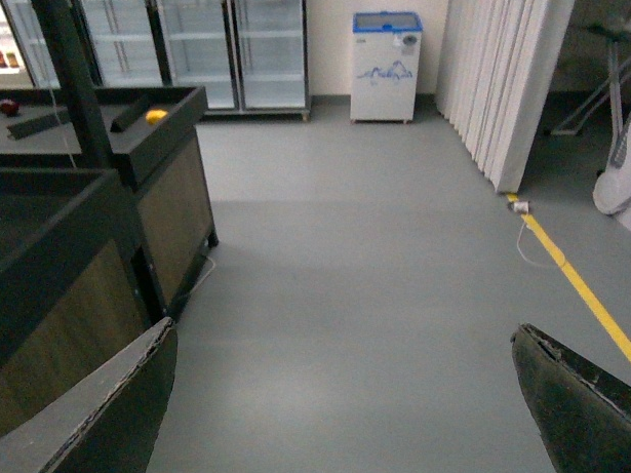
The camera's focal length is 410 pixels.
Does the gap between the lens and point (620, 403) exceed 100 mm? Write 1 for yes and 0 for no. 0
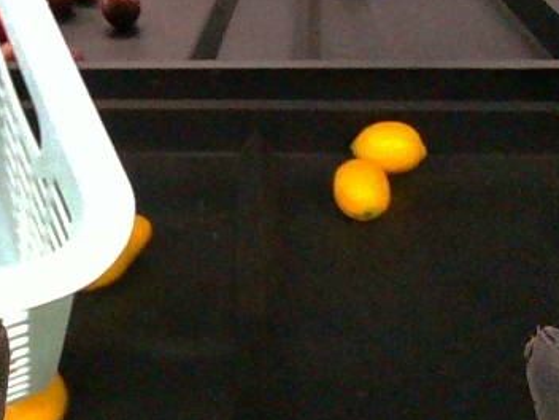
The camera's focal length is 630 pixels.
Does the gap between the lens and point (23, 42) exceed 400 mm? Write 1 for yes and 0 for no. 0
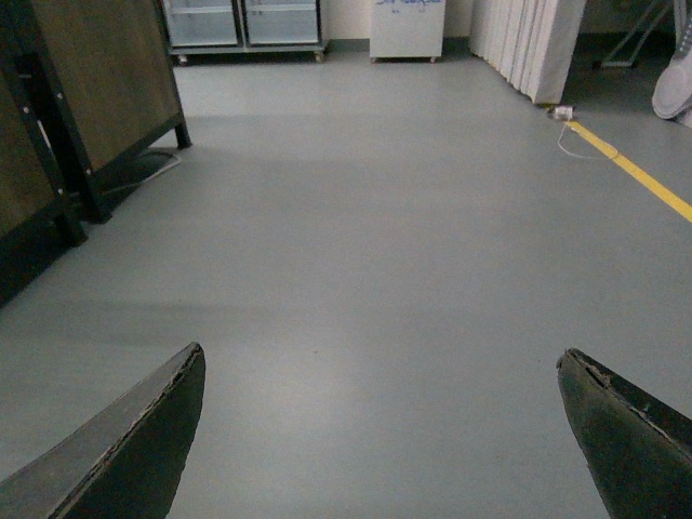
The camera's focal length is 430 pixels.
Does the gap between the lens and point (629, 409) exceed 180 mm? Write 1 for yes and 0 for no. 0
